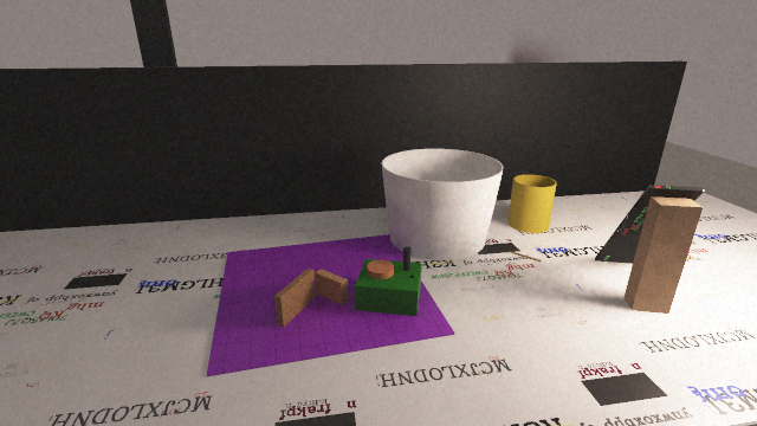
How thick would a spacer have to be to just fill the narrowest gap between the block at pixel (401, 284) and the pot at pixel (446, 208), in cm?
8.6 cm.

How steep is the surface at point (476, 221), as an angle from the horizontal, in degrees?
83 degrees.

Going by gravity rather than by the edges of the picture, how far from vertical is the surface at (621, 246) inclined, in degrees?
35 degrees.

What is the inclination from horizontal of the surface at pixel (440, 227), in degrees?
83 degrees.

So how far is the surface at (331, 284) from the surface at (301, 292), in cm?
4.8 cm.

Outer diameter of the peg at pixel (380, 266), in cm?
4.1 cm.

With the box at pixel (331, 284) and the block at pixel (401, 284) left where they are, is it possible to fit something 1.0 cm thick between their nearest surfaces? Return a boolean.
True

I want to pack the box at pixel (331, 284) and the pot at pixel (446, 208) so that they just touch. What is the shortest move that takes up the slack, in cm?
17.7 cm.

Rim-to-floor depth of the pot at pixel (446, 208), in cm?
15.3 cm.

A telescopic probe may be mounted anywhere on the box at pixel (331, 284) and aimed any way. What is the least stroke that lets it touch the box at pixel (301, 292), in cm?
0.6 cm.

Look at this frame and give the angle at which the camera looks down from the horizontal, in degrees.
23 degrees.

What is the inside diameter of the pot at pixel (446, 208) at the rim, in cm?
22.1 cm.

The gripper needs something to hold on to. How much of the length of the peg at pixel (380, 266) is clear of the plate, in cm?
1.1 cm.

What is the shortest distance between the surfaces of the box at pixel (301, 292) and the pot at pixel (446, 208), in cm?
20.0 cm.

